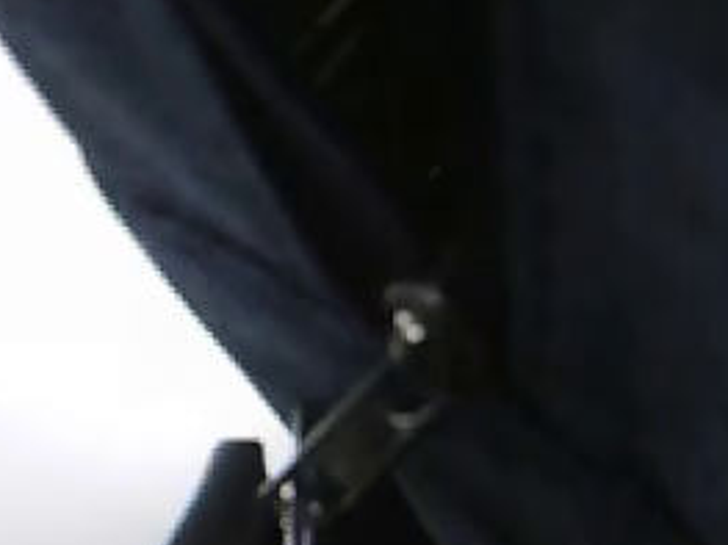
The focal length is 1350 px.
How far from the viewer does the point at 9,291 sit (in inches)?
8.59

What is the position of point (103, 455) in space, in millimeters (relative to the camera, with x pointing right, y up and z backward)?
(-38, -27, -197)

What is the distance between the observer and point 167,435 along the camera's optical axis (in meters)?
0.196

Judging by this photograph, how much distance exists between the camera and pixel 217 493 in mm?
107

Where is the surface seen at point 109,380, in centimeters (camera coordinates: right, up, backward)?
(-3.8, -1.6, -20.3)

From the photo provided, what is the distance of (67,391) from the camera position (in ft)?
0.671

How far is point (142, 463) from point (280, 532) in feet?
0.314

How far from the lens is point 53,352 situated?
0.209 m

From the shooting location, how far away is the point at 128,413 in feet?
0.654

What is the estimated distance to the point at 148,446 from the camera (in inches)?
7.69

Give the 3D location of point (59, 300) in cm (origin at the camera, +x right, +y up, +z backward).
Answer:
(-4.9, -0.4, -21.5)

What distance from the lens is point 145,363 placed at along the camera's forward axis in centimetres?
20.4

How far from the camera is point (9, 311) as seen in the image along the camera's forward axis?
0.216 metres
